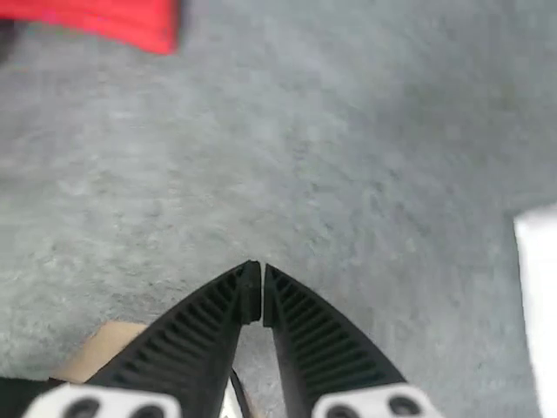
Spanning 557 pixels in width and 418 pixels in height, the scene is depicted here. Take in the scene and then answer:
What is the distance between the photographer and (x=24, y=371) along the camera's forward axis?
26.6 cm

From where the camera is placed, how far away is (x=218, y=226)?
0.235 metres

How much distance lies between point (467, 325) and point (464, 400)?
64 millimetres

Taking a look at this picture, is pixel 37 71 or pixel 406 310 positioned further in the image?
pixel 406 310

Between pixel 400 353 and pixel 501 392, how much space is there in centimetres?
8.3

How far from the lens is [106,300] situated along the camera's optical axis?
0.250 m

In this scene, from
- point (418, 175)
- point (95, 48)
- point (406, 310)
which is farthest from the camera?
point (406, 310)

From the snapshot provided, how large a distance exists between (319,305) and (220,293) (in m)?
0.030

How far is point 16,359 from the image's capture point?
0.263 meters

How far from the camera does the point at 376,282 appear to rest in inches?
9.80

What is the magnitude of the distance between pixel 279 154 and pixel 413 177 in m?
0.078

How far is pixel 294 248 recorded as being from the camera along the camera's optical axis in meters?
0.240

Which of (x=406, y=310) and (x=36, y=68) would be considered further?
(x=406, y=310)

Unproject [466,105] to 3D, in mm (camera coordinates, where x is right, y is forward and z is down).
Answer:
(98, 213, -56)

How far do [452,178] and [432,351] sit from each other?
12.1 centimetres

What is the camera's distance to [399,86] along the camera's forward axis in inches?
8.24

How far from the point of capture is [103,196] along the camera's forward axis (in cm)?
22.7

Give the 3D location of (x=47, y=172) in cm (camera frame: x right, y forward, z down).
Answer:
(-13.4, 22.2, -2.1)

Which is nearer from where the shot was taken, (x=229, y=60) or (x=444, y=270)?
(x=229, y=60)

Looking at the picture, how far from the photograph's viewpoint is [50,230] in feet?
0.766

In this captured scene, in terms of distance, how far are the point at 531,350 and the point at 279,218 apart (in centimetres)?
19.7

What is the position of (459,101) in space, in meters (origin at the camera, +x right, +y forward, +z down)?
(0.094, 0.212, -0.058)

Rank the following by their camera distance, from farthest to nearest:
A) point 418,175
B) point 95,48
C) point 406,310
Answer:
1. point 406,310
2. point 418,175
3. point 95,48
